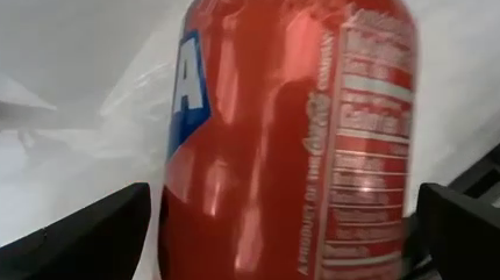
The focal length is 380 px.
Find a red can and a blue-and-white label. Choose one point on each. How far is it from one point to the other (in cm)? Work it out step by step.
Red can: pixel (287, 167), depth ≈ 7.4 cm
Blue-and-white label: pixel (190, 115), depth ≈ 8.4 cm
Offset in the image plane ≈ 2.3 cm
Depth offset = 8.4 − 7.4 = 1.0 cm
Distance = √(offset in the image plane² + depth offset²) = √(2.3² + 1.0²) = 2.5 cm
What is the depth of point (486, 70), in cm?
15.8
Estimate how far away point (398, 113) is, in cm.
8.3
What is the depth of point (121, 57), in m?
0.134
